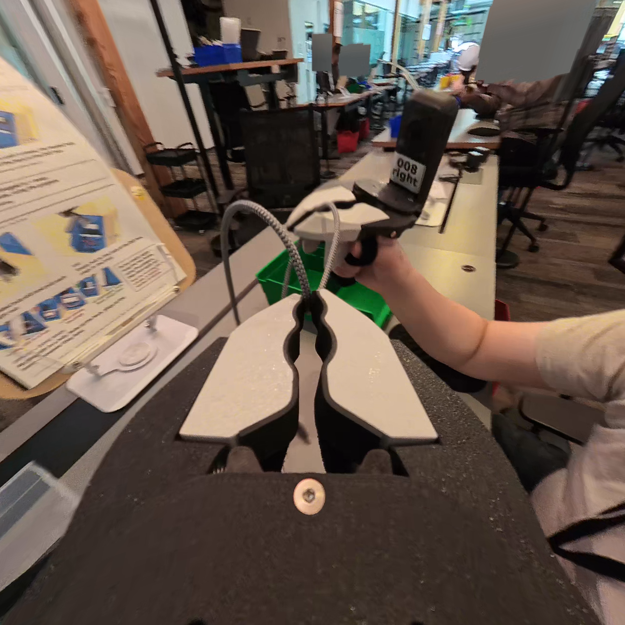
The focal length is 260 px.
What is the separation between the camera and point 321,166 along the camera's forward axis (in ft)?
13.05

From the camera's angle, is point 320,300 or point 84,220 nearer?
point 320,300

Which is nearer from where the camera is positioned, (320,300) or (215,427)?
(215,427)

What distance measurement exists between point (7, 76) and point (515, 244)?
258.3cm

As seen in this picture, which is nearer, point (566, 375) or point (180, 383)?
point (180, 383)

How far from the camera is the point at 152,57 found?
404.9cm

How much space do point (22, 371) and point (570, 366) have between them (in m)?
0.70

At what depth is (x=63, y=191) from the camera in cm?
38.5

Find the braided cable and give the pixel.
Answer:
[293, 250]

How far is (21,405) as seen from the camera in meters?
1.34

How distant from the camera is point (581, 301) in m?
1.55

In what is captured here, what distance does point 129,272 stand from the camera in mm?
454

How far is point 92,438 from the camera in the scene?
0.45 meters

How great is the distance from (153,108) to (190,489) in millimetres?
5884

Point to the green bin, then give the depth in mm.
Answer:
(362, 299), 658 mm

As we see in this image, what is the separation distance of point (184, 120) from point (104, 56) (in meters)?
3.04

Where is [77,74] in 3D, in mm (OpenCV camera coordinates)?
(-2907, -2952, 3251)

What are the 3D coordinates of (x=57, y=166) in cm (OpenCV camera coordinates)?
(-37.2, -21.3, 38.2)

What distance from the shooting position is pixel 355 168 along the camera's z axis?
1571 mm
